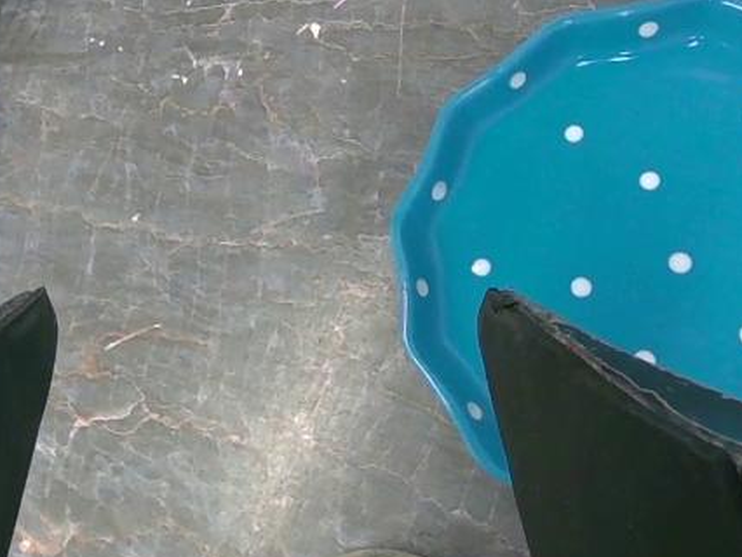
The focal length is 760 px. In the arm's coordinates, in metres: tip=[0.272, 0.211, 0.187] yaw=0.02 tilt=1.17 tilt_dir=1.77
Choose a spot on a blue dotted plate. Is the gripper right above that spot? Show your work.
Blue dotted plate: at (704, 174)
Going straight down, the gripper lands at: (424, 356)
Offset right in the image ~ 0.103 m
Offset up in the image ~ 0.064 m
Image right, in the arm's axes = (cos(yaw), sin(yaw)) = (cos(0.02), sin(0.02)) = (1.000, 0.020)
Image up, in the arm's axes = (-sin(yaw), cos(yaw)) = (-0.020, 1.000)
Move = offset right * image right + offset up * image up = 0.103 * (1.000, 0.020) + 0.064 * (-0.020, 1.000) = (0.102, 0.066) m
Goal = tip + move = (0.272, 0.211) + (0.102, 0.066) = (0.374, 0.277) m
Distance to move = sqrt(0.102**2 + 0.066**2) = 0.121 m
Lined up (within 0.02 m)? 0.121 >= 0.02, so no
